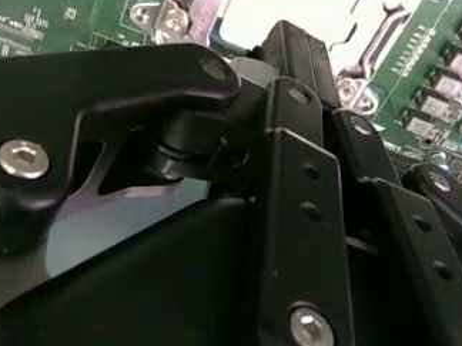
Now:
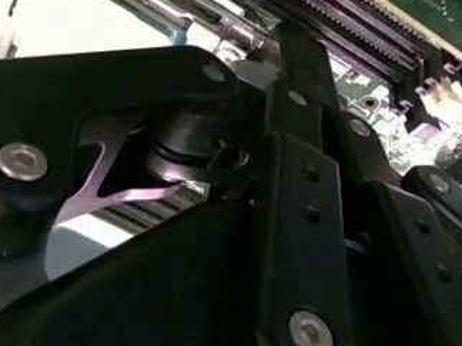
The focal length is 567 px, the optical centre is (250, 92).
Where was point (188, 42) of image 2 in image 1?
out of view
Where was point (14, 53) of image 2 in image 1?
[220, 24]
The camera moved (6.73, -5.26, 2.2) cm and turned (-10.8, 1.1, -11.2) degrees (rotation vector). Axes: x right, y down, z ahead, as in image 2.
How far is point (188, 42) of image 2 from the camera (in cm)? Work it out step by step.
In image 1: out of view, so can't triangulate
Depth by eye ≈ 16.2 cm
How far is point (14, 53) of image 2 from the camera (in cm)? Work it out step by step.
In image 1: (220, 24)
Lens distortion: small
With the camera's turn undone = (220, 24) rotated by (10.8, -1.1, 11.2) degrees = (233, -94)
Shift in x = 233 - 14 = 219 px
Pixels from centre = 233 - 250 = -17 px
Depth = (focal length * move right - pixels from centre * move ahead) / shift = (567 * 6.73 - (-17) * 2.2) / 219 = (3815.91 - (-37.4)) / 219 = 3853.31 / 219 = 17.6 cm
